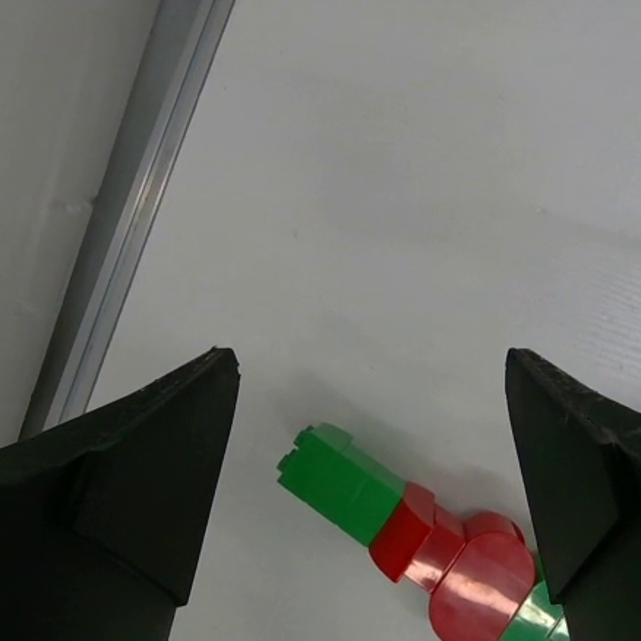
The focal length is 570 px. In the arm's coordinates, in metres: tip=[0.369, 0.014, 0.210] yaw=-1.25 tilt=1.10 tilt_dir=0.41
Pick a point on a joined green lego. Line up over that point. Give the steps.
Joined green lego: at (344, 483)
Where the gripper would land: (440, 390)
Error right in the picture ≈ -0.045 m
Error up in the picture ≈ -0.048 m
Picture right, in the arm's axes = (cos(yaw), sin(yaw)) = (cos(-1.25), sin(-1.25)) = (0.315, -0.949)
Picture up, in the arm's axes = (-sin(yaw), cos(yaw)) = (0.949, 0.315)
Move = error right × picture right + error up × picture up = -0.045 × (0.315, -0.949) + (-0.048) × (0.949, 0.315) = (-0.060, 0.028) m
New position = tip + move = (0.369, 0.014) + (-0.060, 0.028) = (0.309, 0.042) m
Length of the move = √((-0.060)² + 0.028²) = 0.066 m
Lined up before moving (within 0.02 m)? 0.066 ≥ 0.02, so no
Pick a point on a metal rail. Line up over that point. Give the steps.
Metal rail: at (136, 188)
Where the gripper would land: (440, 390)
Error right in the picture ≈ -0.238 m
Error up in the picture ≈ 0.161 m
Picture right, in the arm's axes = (cos(yaw), sin(yaw)) = (cos(-1.25), sin(-1.25)) = (0.315, -0.949)
Picture up, in the arm's axes = (-sin(yaw), cos(yaw)) = (0.949, 0.315)
Move = error right × picture right + error up × picture up = -0.238 × (0.315, -0.949) + 0.161 × (0.949, 0.315) = (0.078, 0.277) m
New position = tip + move = (0.369, 0.014) + (0.078, 0.277) = (0.447, 0.291) m
Length of the move = √(0.078² + 0.277²) = 0.288 m
Lined up before moving (within 0.02 m)? 0.288 ≥ 0.02, so no
